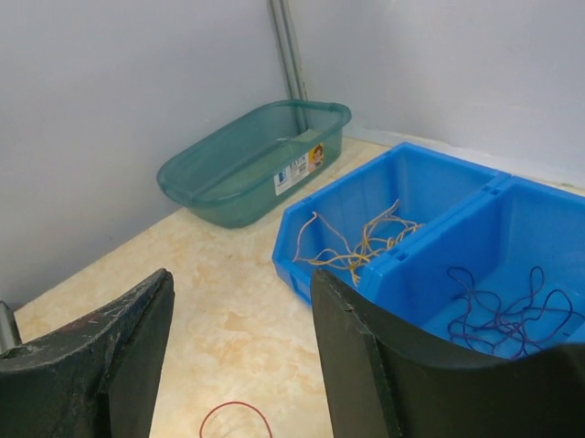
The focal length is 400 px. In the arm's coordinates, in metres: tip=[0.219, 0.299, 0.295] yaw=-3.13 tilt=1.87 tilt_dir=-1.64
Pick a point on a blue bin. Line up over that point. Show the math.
Blue bin: at (414, 175)
Spot straight below the gripper: below the image
Gap right in the image ≈ 0.184 m
Gap up in the image ≈ 0.364 m
Image right, in the arm's axes = (cos(yaw), sin(yaw)) = (cos(-3.13), sin(-3.13)) = (-1.000, -0.012)
Image up, in the arm's axes = (-sin(yaw), cos(yaw)) = (0.012, -1.000)
Move = gap right × image right + gap up × image up = 0.184 × (-1.000, -0.012) + 0.364 × (0.012, -1.000) = (-0.180, -0.366) m
New position = tip + move = (0.219, 0.299) + (-0.180, -0.366) = (0.039, -0.067) m
Distance to move = √((-0.180)² + (-0.366)²) = 0.408 m
Lined up before moving (within 0.02 m)? 0.408 ≥ 0.02, so no
